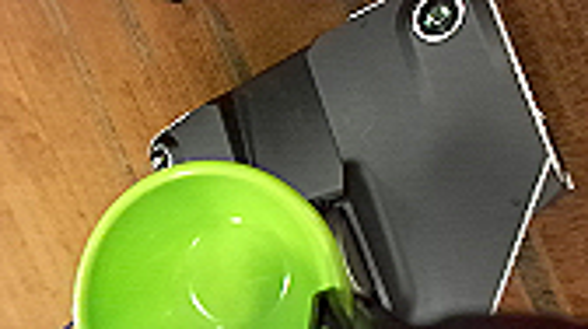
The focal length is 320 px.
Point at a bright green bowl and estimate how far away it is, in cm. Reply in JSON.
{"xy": [204, 253], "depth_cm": 16.5}
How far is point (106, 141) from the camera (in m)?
1.168
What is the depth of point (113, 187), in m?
1.210
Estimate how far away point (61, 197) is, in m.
1.406
